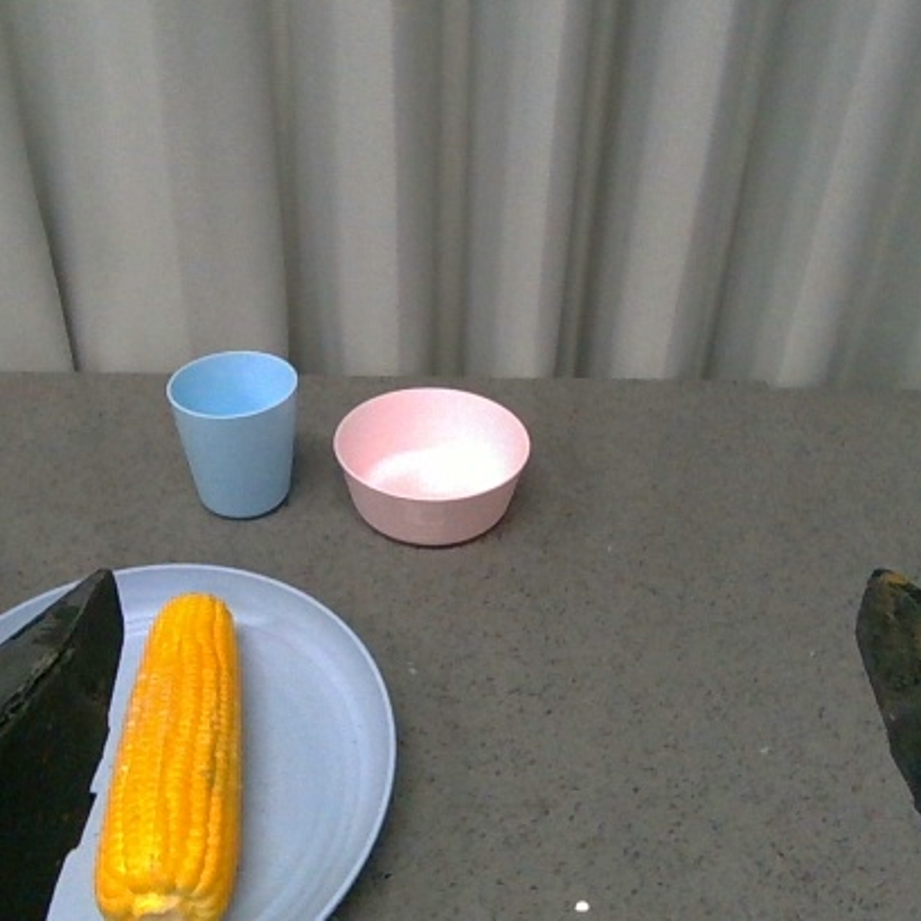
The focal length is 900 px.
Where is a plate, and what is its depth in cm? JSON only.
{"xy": [318, 719], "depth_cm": 41.3}
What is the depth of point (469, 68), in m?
0.635
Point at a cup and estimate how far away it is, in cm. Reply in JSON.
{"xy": [212, 419], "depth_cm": 50.6}
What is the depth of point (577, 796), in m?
0.388
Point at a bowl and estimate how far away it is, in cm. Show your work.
Position in the image: (433, 458)
Edges: (343, 466), (523, 466)
Size in the image = 523 - 343 = 180 px
True size: about 11.2 cm
Depth = focal length * true size / size in the image = 900 * 11.2 / 180 = 56.0 cm
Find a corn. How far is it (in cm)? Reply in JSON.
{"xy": [167, 847], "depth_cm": 31.6}
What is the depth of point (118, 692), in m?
0.433
